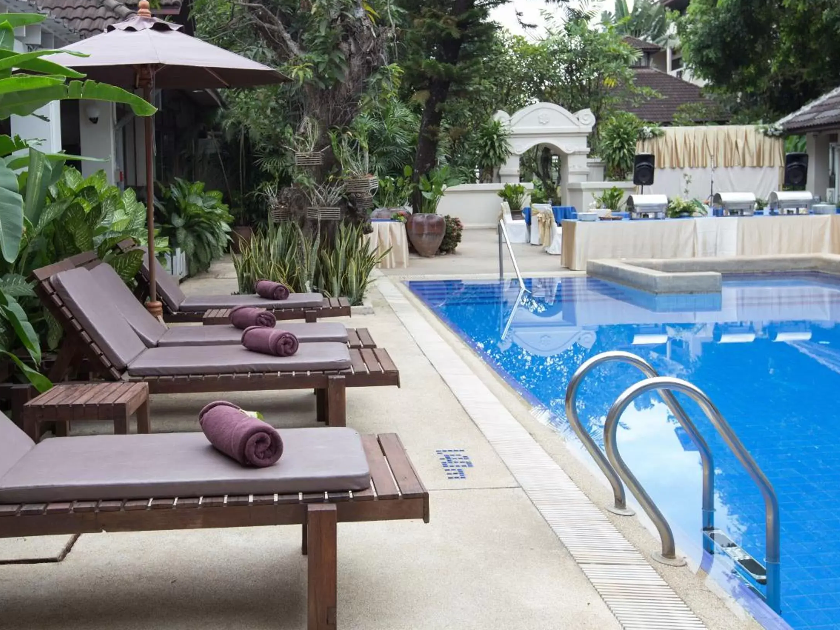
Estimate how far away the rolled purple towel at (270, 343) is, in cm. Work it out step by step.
Edge pixels: (242, 335), (298, 347)
Actual span: about 30.6 cm
Apparent span = sqrt((298 - 242)^2 + (347 - 335)^2) = 57 px
Focal length: about 890 px
Distance from the camera = focal length * actual span / apparent span = 890 * 30.6 / 57 = 477.8 cm
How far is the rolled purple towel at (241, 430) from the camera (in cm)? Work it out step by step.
Edge pixels: (200, 412), (280, 458)
Actual span: about 28.8 cm
Apparent span = sqrt((280 - 200)^2 + (458 - 412)^2) = 92 px
Distance from the camera = focal length * actual span / apparent span = 890 * 28.8 / 92 = 278.6 cm
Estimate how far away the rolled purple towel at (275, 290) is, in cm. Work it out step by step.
Edge pixels: (255, 286), (290, 294)
Actual span: about 27.3 cm
Apparent span = sqrt((290 - 255)^2 + (294 - 286)^2) = 36 px
Distance from the camera = focal length * actual span / apparent span = 890 * 27.3 / 36 = 674.9 cm
